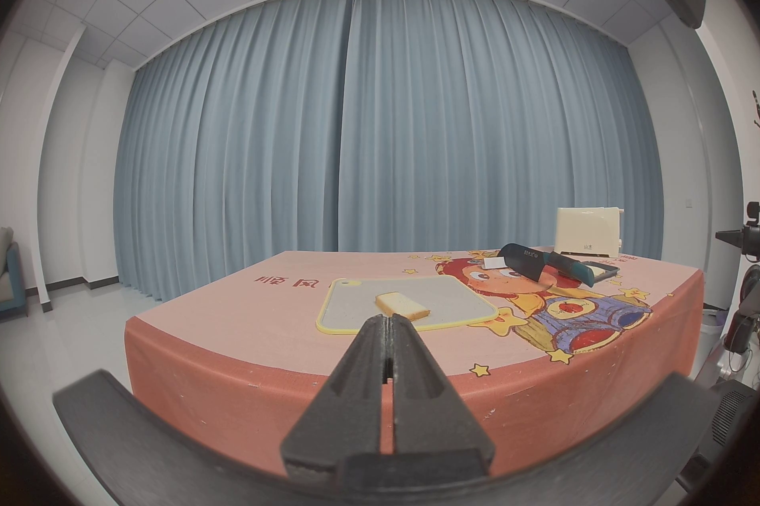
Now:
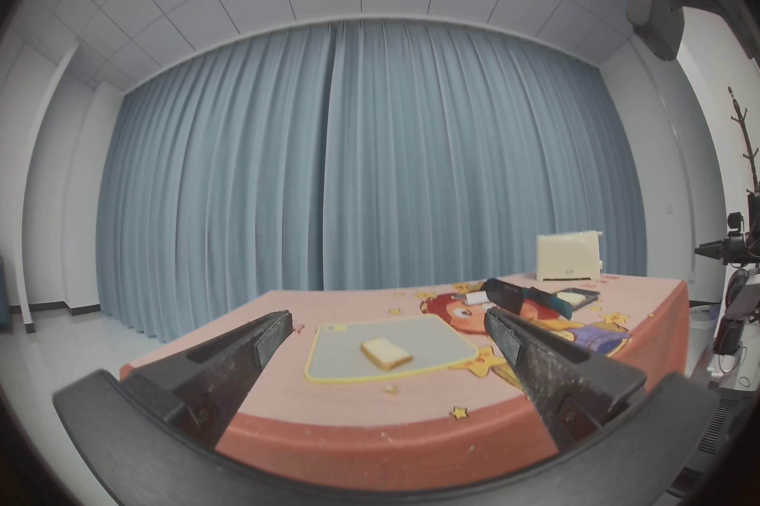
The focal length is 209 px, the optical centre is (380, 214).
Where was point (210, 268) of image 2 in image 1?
[226, 233]
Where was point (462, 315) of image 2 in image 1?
[479, 278]
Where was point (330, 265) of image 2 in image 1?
[345, 230]
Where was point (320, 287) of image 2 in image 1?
[335, 249]
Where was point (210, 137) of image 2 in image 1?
[224, 104]
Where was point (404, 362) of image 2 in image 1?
[420, 317]
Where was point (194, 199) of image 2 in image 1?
[210, 166]
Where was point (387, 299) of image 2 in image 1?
[402, 260]
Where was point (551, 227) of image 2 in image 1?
[571, 204]
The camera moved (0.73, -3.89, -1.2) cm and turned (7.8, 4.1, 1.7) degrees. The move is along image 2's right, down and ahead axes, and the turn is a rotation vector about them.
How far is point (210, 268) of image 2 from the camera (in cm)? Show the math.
Match in image 1: (226, 233)
Lens distortion: too large to triangulate
Depth by eye ≈ 117.6 cm
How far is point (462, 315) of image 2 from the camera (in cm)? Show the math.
Match in image 1: (479, 278)
Lens distortion: too large to triangulate
Depth by eye ≈ 43.2 cm
